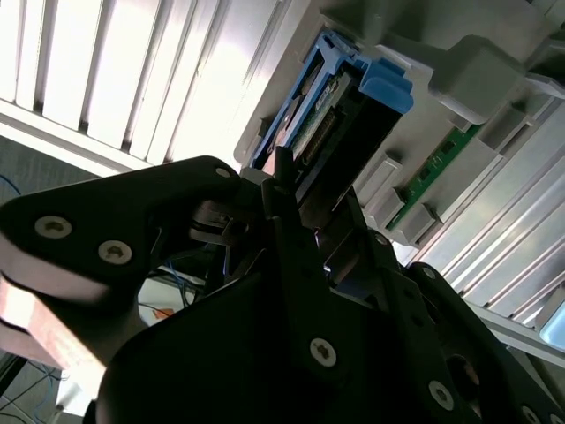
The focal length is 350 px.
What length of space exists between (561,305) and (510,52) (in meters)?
0.265

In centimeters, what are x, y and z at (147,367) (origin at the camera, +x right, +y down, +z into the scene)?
(-2.2, 2.6, 5.7)

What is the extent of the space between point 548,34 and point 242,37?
0.230 metres

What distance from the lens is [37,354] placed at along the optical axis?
0.255ft

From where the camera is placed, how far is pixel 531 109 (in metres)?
0.283

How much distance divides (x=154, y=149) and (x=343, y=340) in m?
0.296

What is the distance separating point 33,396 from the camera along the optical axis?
186.0cm

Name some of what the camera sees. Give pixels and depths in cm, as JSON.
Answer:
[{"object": "disk", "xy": [345, 142], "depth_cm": 12.9}]

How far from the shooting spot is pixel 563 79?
0.248m

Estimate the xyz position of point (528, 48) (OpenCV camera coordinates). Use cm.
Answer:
(18.7, -12.3, 26.1)

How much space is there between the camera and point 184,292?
130.4cm

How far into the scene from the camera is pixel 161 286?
1.344 metres

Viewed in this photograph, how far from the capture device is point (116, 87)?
0.967 ft

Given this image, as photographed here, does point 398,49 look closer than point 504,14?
Yes

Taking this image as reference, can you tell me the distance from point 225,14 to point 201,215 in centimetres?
21.9

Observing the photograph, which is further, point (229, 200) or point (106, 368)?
point (229, 200)

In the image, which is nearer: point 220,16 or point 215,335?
point 215,335

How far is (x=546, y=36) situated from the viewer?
0.845ft
